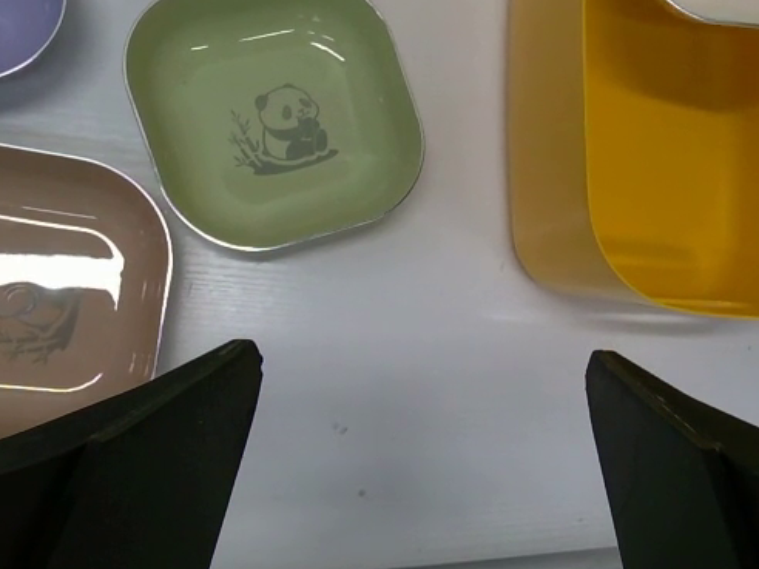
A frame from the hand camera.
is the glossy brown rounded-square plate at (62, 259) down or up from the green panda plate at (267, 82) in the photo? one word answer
down

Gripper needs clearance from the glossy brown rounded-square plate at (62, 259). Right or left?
right

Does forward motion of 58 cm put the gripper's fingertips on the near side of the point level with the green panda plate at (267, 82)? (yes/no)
no

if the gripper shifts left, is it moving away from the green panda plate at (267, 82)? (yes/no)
no

